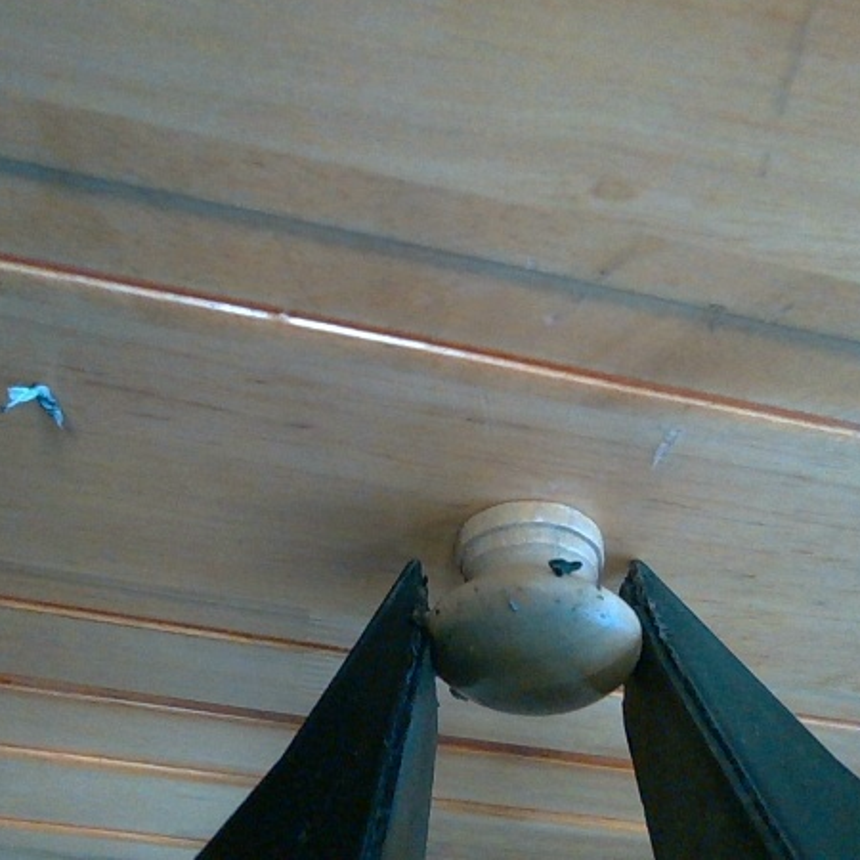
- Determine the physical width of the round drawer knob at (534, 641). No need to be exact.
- Around 2 centimetres, I'd say.
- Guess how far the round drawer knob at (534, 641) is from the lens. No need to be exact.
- 8 centimetres or so.
